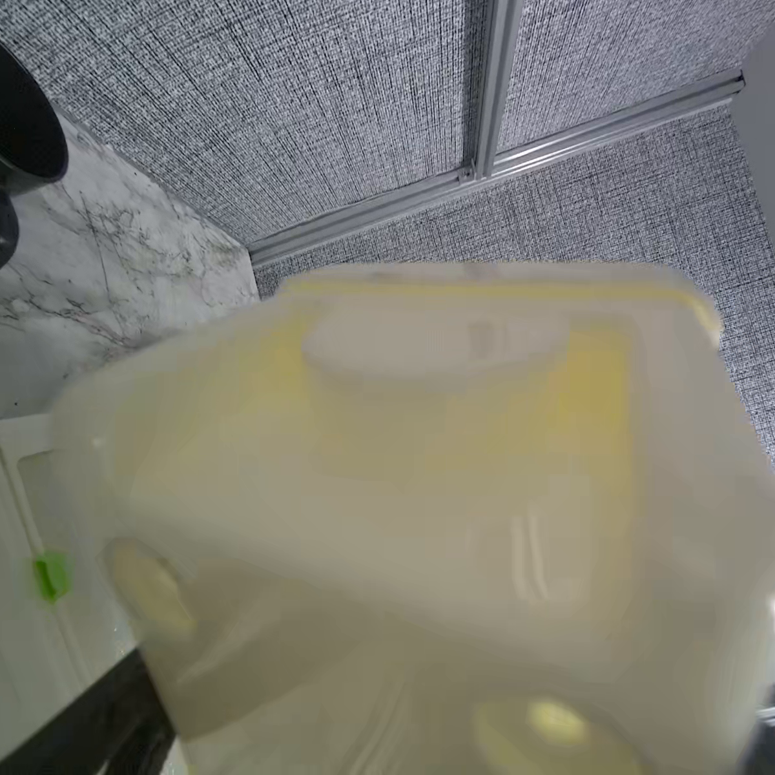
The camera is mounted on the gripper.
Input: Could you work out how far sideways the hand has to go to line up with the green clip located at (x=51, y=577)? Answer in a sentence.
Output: The left/right displacement of the green clip located at (x=51, y=577) relative to the tool tip is 6.7 in to the left.
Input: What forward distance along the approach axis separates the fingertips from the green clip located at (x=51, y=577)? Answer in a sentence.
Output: Depth-wise, along the approach, the green clip located at (x=51, y=577) lies in front of the fingers by 3.6 in.
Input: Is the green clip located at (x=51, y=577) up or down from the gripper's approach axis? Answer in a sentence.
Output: To aim directly at the green clip located at (x=51, y=577), the end effector must shift, in its own frame, down.
